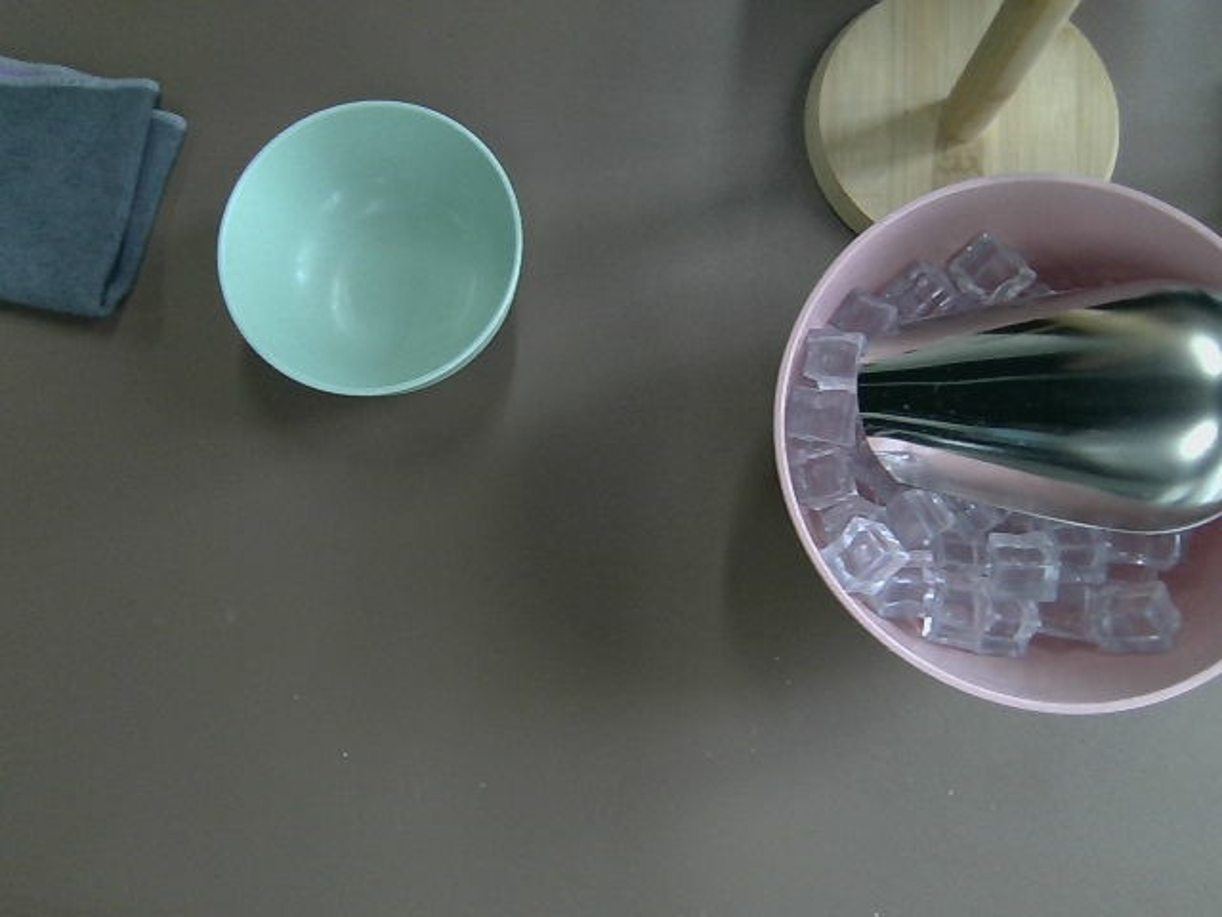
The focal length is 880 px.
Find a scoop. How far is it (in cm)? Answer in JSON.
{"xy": [1062, 405], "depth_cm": 31.3}
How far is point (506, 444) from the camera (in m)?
0.428
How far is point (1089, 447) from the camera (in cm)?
31.3
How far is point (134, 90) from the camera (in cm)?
44.8
